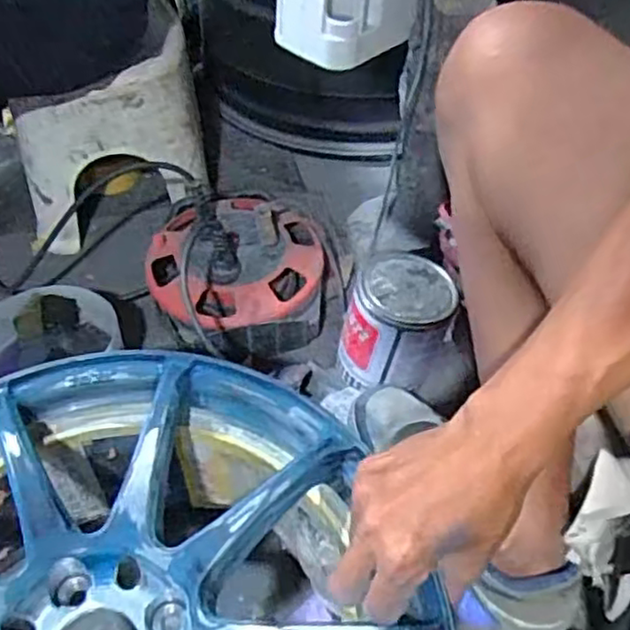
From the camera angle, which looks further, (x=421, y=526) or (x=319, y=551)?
(x=319, y=551)

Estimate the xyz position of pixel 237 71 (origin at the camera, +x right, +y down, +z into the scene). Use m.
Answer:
(-0.116, -0.365, 1.030)

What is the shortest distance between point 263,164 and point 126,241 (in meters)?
0.239

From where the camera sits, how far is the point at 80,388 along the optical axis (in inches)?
21.26

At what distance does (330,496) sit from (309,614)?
0.549 ft

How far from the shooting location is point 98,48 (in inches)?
27.42

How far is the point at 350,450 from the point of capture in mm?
496

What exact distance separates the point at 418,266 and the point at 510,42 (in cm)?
32.5

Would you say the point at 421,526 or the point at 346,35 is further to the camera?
the point at 346,35

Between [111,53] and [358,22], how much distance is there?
26.6 centimetres

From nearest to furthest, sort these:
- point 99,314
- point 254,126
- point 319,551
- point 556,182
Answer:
point 556,182 < point 319,551 < point 99,314 < point 254,126

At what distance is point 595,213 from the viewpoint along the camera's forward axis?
0.436m

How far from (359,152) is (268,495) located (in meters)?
0.668

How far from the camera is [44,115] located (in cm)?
75.5

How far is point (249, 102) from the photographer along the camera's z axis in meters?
1.043

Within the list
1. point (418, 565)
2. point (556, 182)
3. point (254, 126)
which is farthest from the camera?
point (254, 126)

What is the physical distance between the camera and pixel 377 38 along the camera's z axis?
2.119 feet

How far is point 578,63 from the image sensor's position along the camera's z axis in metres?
0.416

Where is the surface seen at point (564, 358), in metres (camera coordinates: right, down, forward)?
(0.135, 0.024, 0.389)

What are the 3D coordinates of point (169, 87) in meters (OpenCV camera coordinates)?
(-0.167, -0.261, 0.784)

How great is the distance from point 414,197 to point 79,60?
388 mm

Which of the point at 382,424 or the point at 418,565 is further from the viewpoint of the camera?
the point at 382,424

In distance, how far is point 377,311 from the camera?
0.688 meters
